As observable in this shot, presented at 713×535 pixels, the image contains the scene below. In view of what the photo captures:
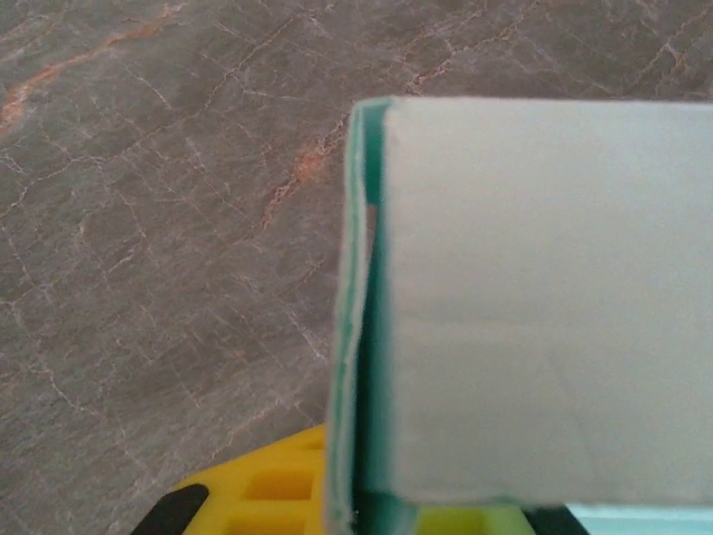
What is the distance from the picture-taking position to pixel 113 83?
0.173 m

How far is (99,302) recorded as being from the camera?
0.135 metres

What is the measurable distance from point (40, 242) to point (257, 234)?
0.229 ft

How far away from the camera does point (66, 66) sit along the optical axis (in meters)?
0.175

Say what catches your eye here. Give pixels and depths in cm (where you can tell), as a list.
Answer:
- paper box (535,300)
- grey veined table (168,223): 14.9 cm

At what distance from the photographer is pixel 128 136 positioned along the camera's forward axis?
163mm

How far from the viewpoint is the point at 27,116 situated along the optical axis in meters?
0.162

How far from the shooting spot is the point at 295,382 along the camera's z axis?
0.131 metres

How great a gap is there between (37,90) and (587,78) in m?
0.235

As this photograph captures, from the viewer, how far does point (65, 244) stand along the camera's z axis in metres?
0.142

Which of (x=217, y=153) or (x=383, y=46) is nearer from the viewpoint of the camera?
(x=217, y=153)

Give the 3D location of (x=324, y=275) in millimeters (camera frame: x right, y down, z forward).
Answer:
(-9, 2, 146)

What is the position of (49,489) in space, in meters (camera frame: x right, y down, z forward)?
(-0.078, 0.057, 0.113)

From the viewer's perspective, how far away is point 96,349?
0.129 m

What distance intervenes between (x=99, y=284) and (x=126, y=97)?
80 mm

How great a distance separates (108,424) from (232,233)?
68 mm

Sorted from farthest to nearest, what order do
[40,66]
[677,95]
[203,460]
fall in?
[677,95]
[40,66]
[203,460]

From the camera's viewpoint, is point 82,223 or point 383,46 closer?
point 82,223
